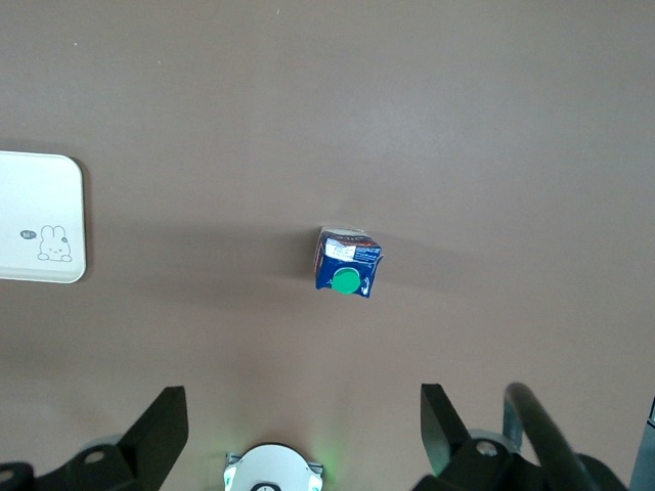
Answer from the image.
[INFO] closest between the surface at (566, 467) and the surface at (188, 206): the surface at (566, 467)
[INFO] measured depth of the surface at (540, 242): 66.1 cm
[INFO] depth at the surface at (69, 42): 62.2 cm
[INFO] estimated depth of the surface at (105, 373): 72.8 cm
[INFO] the surface at (500, 206) depth estimate: 65.2 cm
